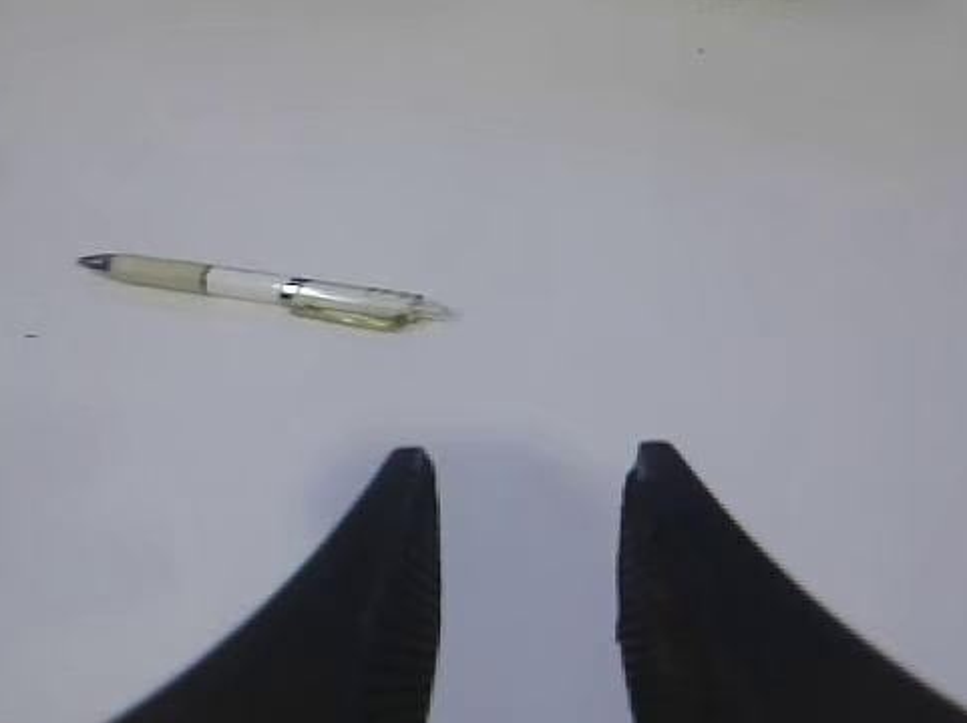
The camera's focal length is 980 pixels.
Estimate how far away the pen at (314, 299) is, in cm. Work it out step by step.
Physical size ≈ 15.0 cm
Opposite edges: (84, 268), (446, 318)
Size in the image = √((446 - 84)² + (318 - 268)²) = 365 px
Distance = focal length × physical size / size in the image = 980 × 15.0 / 365 = 40.3 cm
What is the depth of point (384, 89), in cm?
44.1
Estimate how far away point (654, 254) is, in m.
0.384
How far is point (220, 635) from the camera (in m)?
0.318
